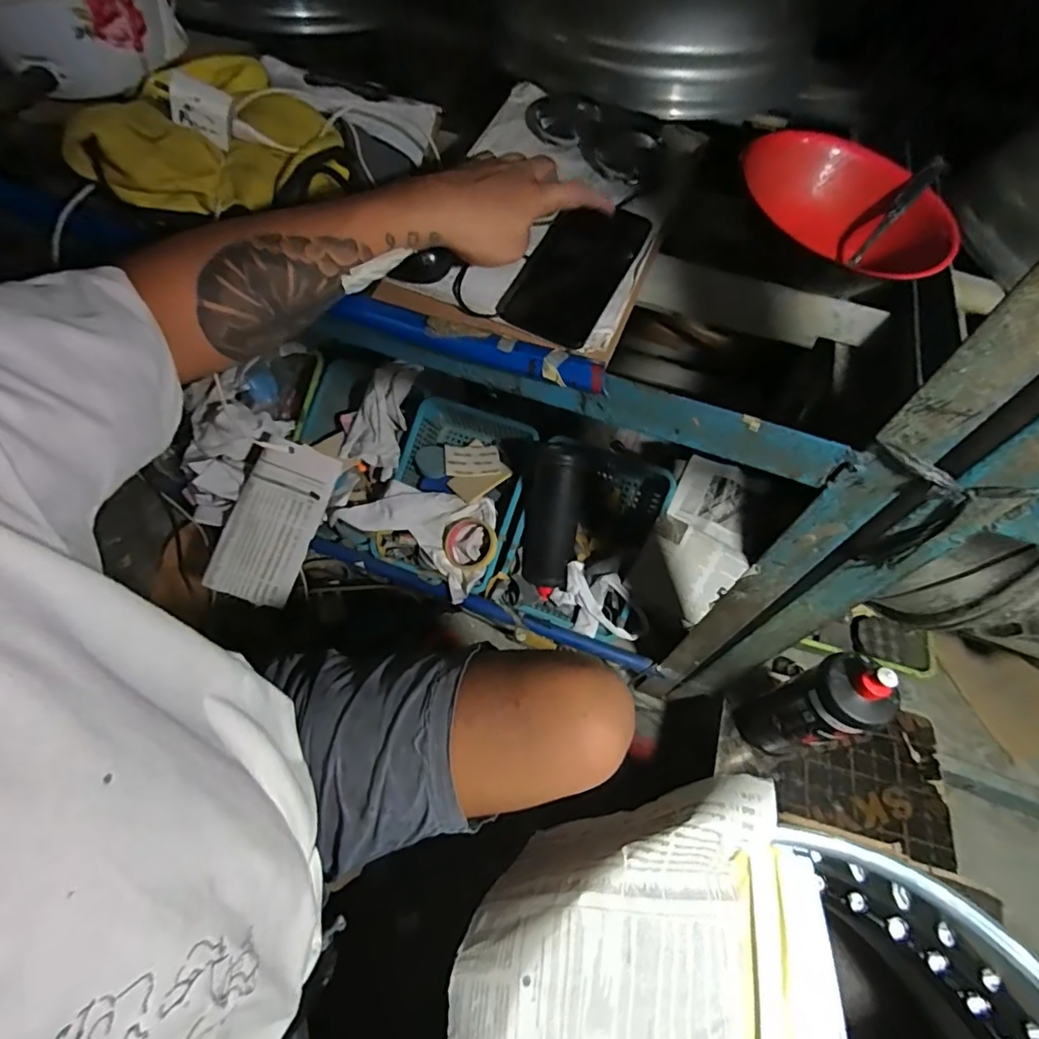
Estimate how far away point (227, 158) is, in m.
0.40
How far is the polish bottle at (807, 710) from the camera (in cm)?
63.4
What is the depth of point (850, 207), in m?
0.44
